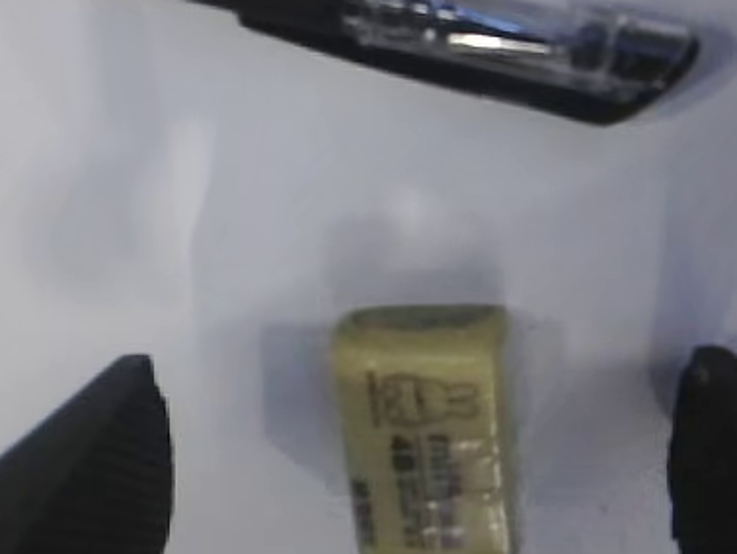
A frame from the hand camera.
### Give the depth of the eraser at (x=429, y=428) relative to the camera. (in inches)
That's 5 in.

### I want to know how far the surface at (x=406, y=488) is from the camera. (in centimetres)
About 13 cm from the camera.

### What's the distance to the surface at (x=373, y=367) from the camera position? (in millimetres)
It's roughly 121 mm from the lens.

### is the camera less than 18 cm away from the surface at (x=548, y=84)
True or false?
True

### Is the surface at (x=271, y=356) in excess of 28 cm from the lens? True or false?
False

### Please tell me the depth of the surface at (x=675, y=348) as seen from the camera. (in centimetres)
I'd say 12 cm.

